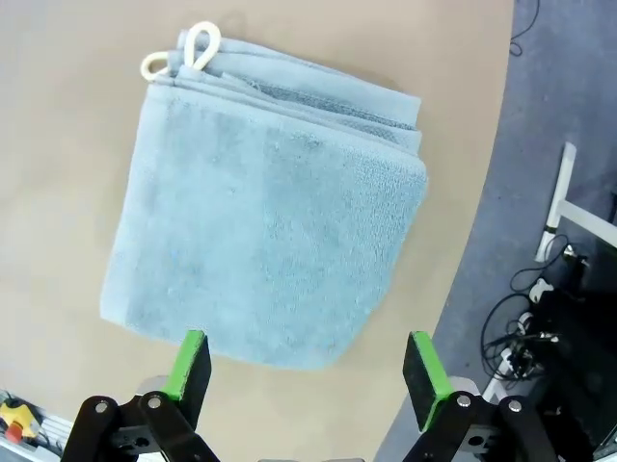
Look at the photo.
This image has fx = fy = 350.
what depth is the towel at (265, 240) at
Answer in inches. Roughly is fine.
9 in
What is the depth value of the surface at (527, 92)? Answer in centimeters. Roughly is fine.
102 cm
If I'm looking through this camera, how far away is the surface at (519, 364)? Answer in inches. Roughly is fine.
53 in
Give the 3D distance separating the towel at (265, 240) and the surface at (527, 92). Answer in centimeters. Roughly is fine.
126 cm
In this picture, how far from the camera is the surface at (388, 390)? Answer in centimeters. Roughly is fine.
32 cm
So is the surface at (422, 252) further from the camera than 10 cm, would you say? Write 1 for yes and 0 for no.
1
